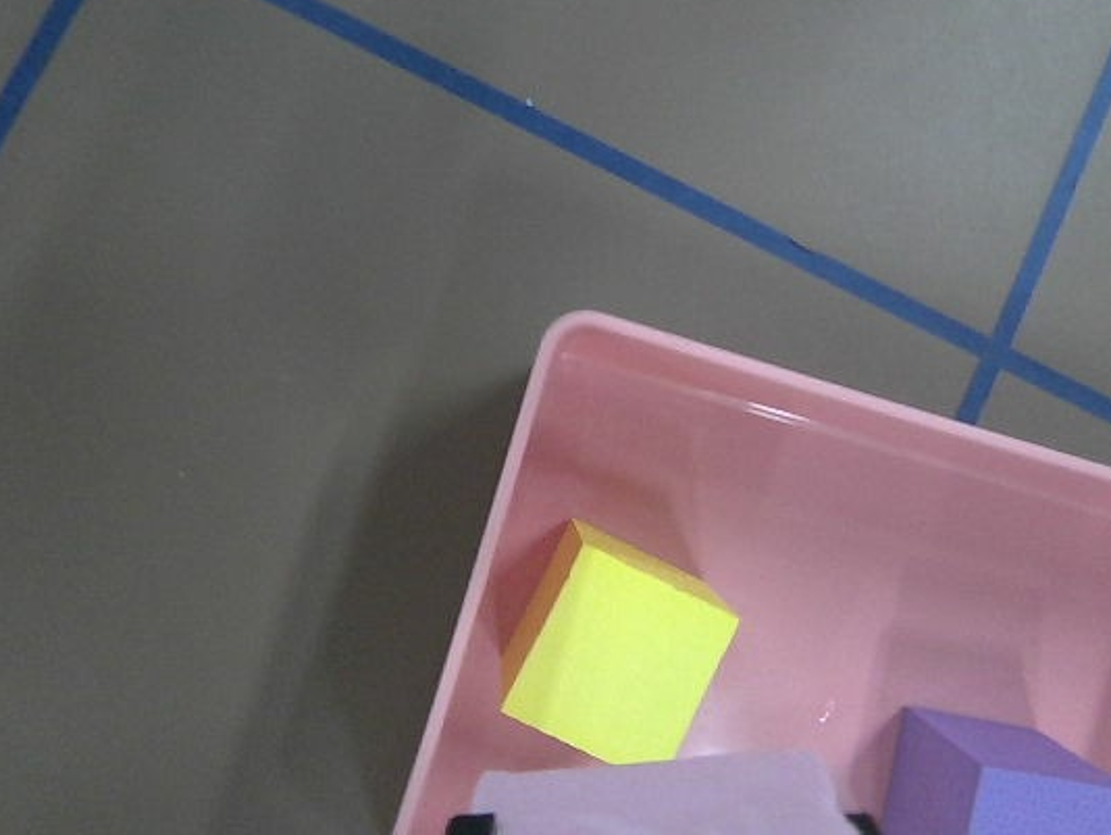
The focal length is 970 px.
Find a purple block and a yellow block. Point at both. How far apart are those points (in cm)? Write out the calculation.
Purple block: pixel (970, 777), depth ≈ 35.3 cm
Yellow block: pixel (614, 652), depth ≈ 33.2 cm
Offset in the image plane ≈ 14.1 cm
Depth offset = 35.3 - 33.2 = 2.1 cm
Distance = √(offset in the image plane² + depth offset²) = √(14.1² + 2.1²) = 14.3 cm
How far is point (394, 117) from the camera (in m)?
0.388
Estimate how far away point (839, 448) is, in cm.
40.2
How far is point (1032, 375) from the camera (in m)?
0.416
